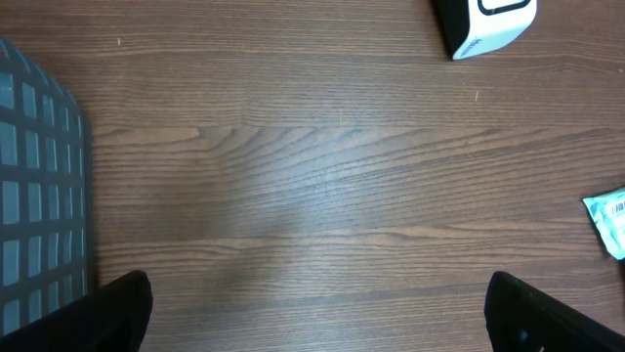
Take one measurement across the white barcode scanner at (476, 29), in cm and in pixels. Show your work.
True size ≈ 9.1 cm
Endpoints: (443, 29), (524, 29)
Size in the image = 524 - 443 = 81 px
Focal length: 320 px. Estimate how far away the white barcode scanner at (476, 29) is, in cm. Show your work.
Depth = focal length × true size / size in the image = 320 × 9.1 / 81 = 36.0 cm
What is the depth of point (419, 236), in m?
0.381
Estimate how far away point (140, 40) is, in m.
0.348
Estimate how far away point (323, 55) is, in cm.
38.0
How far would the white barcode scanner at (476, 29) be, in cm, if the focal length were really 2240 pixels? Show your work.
Depth = focal length × true size / size in the image = 2240 × 9.1 / 81 = 251.7 cm
